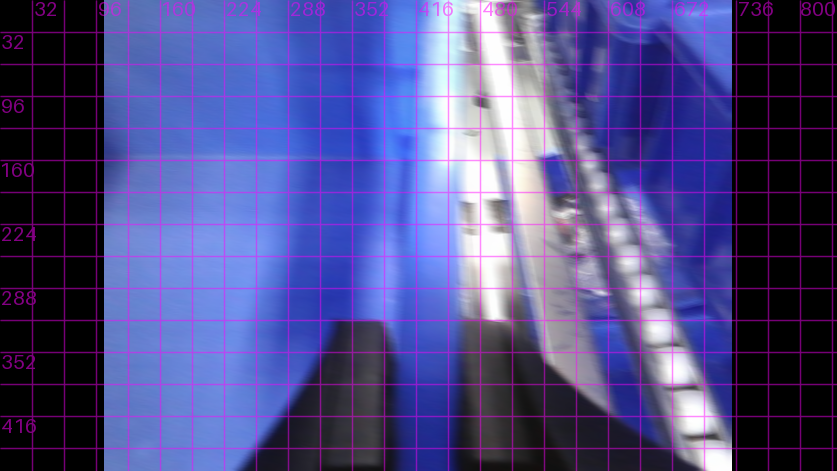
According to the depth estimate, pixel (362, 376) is 8.9 centimetres from the camera.
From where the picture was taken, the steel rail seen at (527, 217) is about 44.8 centimetres away.
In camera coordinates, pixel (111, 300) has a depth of 28.9 centimetres.
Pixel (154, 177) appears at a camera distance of 32.3 centimetres.
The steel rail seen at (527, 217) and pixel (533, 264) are 6.0 centimetres apart.
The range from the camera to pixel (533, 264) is 40.4 centimetres.
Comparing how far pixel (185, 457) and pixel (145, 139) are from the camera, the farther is pixel (145, 139).
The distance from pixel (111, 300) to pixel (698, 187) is 40.7 centimetres.
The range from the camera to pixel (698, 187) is 36.4 centimetres.
